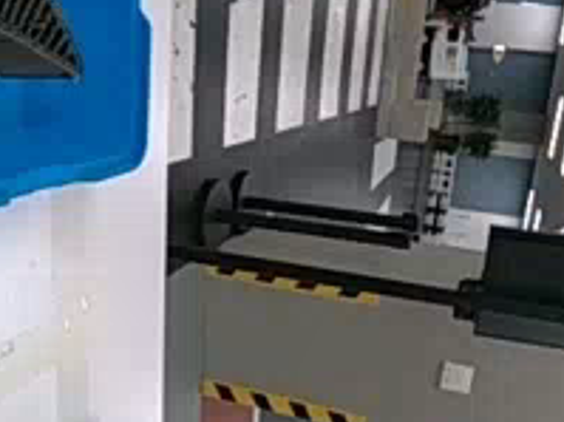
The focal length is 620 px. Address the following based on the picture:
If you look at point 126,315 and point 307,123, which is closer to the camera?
point 126,315

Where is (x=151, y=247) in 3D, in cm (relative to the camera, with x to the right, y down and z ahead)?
(-14.6, 4.3, 69.6)

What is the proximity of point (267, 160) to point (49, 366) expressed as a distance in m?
2.901

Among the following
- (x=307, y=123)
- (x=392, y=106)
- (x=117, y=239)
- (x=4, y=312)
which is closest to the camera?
(x=4, y=312)

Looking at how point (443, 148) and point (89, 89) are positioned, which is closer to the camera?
point (89, 89)

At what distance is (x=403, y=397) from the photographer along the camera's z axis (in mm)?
2601

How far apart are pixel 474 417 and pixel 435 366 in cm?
27.9

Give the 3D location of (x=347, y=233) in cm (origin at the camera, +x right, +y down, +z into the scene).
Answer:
(27.3, 9.7, 254.5)

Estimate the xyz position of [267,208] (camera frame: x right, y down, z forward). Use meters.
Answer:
(-0.066, -0.010, 3.015)

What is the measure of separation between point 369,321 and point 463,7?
767.8cm

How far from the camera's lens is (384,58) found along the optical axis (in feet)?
21.925

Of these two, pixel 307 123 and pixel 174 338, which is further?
pixel 307 123

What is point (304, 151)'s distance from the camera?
4.102m

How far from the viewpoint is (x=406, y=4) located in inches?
271.16

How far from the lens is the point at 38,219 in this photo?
1.676ft

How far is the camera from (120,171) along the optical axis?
486 mm

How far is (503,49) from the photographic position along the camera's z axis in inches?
411.77

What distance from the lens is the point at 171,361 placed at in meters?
2.573

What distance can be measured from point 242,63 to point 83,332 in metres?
2.405

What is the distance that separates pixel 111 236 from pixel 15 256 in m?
0.133

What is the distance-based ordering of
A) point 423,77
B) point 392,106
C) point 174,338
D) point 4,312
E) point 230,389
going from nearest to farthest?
point 4,312 → point 174,338 → point 230,389 → point 392,106 → point 423,77

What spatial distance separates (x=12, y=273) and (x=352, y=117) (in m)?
5.050

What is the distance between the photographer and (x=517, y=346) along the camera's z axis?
240.1 cm
